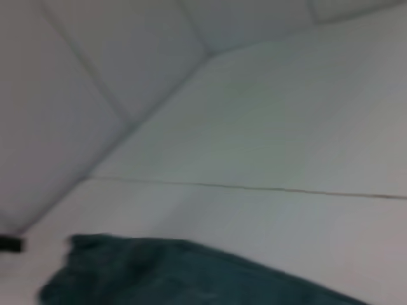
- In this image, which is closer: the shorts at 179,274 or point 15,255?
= shorts at 179,274
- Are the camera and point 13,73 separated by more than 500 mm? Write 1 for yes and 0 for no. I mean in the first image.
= 1
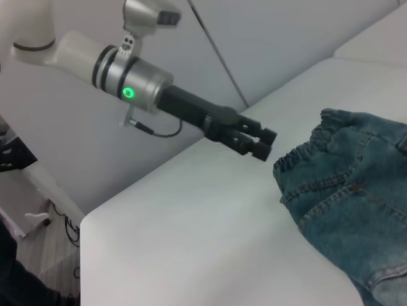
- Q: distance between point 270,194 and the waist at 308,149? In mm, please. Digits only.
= 77
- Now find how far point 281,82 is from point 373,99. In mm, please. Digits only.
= 268
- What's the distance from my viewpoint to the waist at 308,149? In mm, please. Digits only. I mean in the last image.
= 568
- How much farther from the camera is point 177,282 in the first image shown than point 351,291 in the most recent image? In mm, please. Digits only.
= 67
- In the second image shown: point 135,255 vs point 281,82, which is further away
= point 281,82
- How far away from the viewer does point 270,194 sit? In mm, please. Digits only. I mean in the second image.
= 565
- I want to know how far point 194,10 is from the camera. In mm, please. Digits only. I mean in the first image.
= 1061
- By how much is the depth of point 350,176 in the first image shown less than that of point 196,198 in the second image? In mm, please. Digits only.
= 214
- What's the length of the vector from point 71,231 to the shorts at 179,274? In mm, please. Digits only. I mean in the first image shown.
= 327
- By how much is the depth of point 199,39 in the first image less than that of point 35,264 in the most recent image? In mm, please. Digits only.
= 1159
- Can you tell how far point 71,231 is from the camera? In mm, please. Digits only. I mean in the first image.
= 700
